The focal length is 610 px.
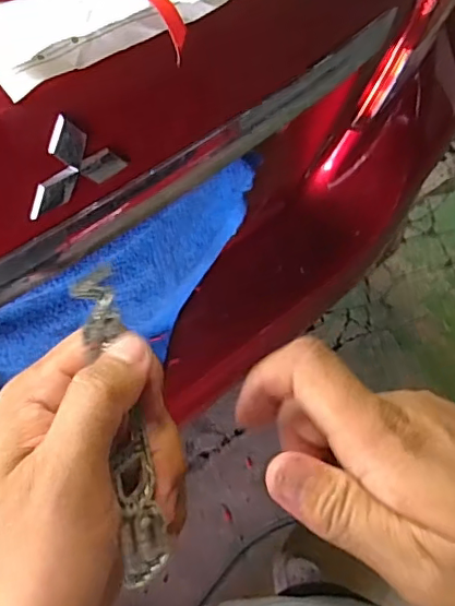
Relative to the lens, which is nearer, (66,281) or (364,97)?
(66,281)

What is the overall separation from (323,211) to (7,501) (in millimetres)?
802

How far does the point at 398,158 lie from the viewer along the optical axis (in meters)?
0.950

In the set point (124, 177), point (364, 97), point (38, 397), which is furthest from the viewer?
point (364, 97)

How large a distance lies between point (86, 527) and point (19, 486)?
0.026 meters

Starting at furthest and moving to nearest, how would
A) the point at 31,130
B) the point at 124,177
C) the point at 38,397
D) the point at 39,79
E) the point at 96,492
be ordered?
the point at 124,177 > the point at 31,130 > the point at 39,79 > the point at 38,397 > the point at 96,492

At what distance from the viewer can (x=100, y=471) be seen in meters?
0.208

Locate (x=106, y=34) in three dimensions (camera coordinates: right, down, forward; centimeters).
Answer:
(-8.3, -18.5, 39.9)

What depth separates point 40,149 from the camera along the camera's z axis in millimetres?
437

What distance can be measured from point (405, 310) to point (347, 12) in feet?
3.267

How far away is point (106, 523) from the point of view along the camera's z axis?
20.8cm

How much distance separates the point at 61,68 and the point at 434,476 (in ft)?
1.062

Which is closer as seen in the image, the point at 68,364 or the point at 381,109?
the point at 68,364

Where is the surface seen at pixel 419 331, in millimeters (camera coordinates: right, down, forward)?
(479, 67, 1593)

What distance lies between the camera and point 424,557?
0.710 ft

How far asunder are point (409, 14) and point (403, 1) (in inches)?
0.87

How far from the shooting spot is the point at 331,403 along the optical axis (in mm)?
236

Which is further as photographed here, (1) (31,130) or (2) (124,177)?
(2) (124,177)

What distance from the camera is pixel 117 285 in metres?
0.659

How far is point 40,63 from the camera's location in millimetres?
383

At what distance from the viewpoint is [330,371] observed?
239 millimetres

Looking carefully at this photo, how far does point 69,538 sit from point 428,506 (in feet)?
0.393

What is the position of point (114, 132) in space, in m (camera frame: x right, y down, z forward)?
(-0.093, -0.140, 0.483)
